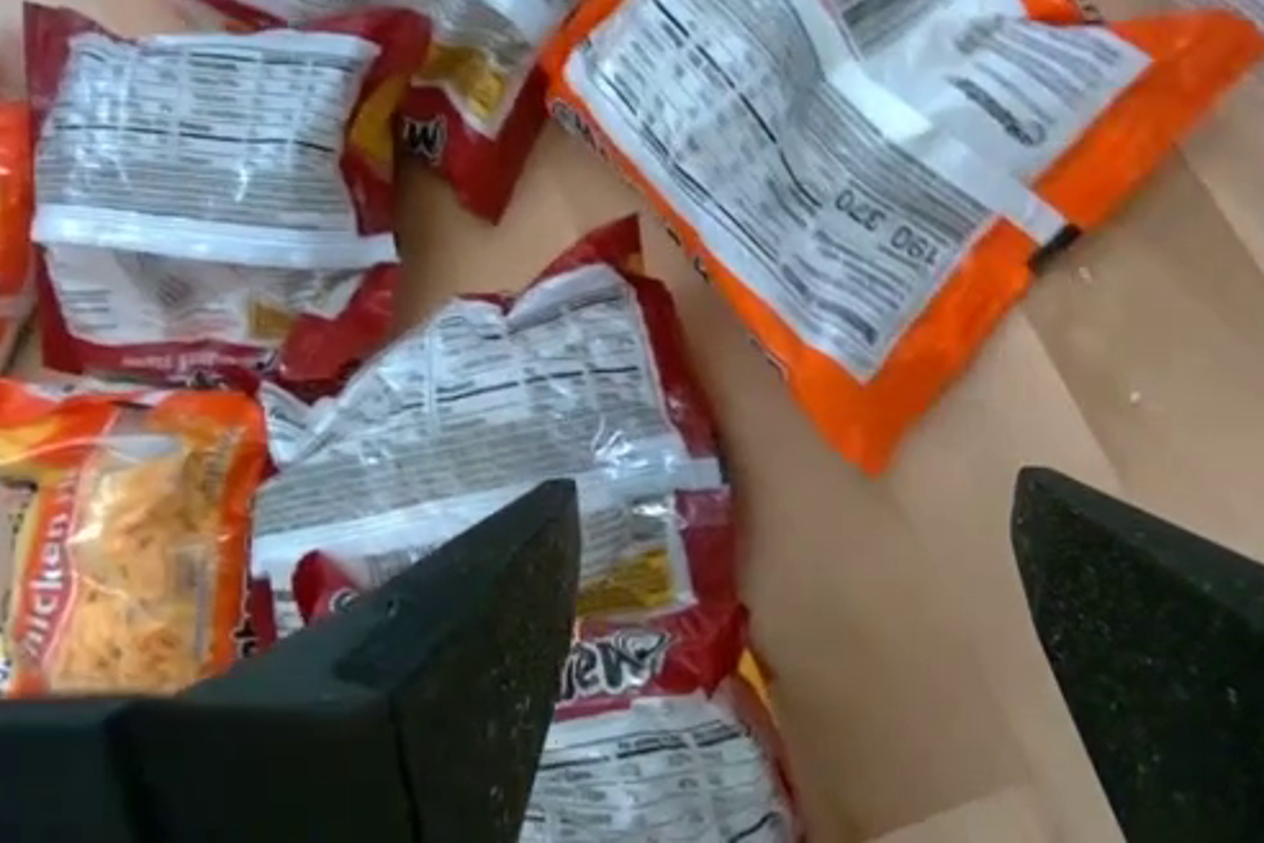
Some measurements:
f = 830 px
**Would you say the red-and-white Maruchan packet at (214, 150) is wider than 5in? True or false?**
False

